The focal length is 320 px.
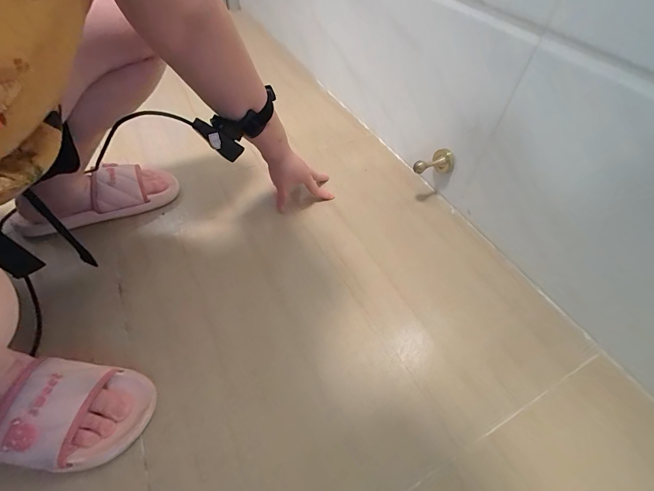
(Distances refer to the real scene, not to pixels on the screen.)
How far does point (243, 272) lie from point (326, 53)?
2.033ft

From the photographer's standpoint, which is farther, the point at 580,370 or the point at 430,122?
the point at 430,122

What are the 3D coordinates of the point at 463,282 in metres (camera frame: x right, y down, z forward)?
(0.223, 0.061, 0.523)

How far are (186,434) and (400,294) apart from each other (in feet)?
1.111

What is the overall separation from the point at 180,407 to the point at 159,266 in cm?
23.4

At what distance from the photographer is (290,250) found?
0.545 meters

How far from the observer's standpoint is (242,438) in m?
0.370

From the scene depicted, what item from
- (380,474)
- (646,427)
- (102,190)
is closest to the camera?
(380,474)

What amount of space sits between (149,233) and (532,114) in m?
0.620

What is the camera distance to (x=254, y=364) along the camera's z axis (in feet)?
1.389

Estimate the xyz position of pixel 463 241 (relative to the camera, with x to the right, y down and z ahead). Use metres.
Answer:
(0.251, -0.006, 0.586)

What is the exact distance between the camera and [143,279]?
50.9 centimetres

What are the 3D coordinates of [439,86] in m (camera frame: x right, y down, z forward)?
(0.192, -0.272, 0.545)

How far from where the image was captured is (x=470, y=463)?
36.7 centimetres

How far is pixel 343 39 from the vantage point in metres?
0.723

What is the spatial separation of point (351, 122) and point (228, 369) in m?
0.646

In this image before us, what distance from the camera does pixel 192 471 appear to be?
0.351 m

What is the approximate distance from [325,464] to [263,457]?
7.1 centimetres

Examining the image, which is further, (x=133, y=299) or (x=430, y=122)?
(x=430, y=122)

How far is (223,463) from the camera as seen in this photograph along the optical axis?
1.163 feet

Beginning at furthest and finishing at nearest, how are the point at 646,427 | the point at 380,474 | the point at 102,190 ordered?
the point at 102,190, the point at 646,427, the point at 380,474

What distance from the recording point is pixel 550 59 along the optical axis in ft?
1.196

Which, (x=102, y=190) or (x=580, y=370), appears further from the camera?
(x=102, y=190)
